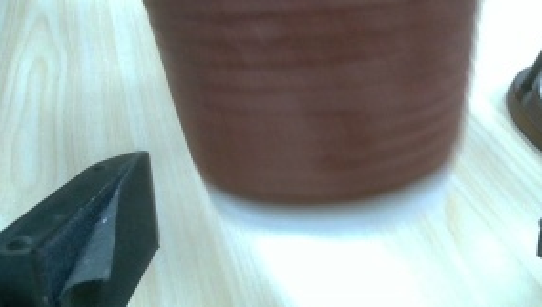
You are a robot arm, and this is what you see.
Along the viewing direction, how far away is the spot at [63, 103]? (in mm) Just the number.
233
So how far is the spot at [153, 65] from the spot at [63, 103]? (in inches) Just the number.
2.2
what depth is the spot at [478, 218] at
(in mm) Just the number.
200
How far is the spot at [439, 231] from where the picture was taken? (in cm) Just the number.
19.3
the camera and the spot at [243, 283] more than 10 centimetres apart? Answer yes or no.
yes
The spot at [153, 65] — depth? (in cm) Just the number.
26.1
